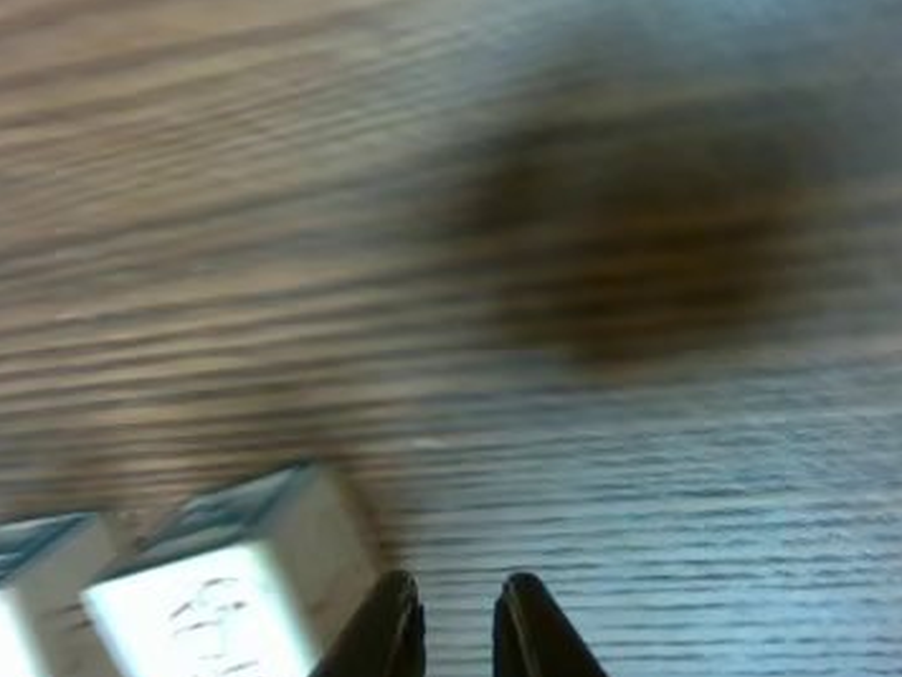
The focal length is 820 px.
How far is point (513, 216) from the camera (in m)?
0.120
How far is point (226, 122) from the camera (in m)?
0.127
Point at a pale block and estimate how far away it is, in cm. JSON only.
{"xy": [221, 612], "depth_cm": 11.4}
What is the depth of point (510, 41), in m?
0.114
